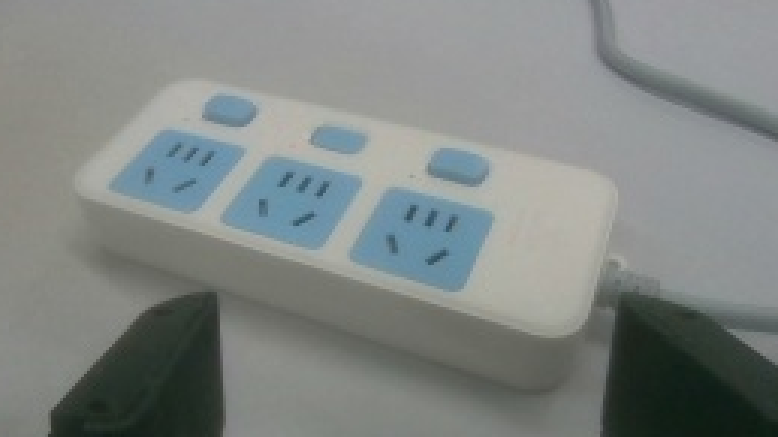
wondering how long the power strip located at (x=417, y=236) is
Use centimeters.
16.5 centimeters.
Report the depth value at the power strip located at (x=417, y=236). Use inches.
7.6 inches.
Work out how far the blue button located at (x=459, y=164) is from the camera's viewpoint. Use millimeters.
208 millimeters.
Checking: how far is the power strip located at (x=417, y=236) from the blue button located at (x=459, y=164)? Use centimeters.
3.3 centimeters.
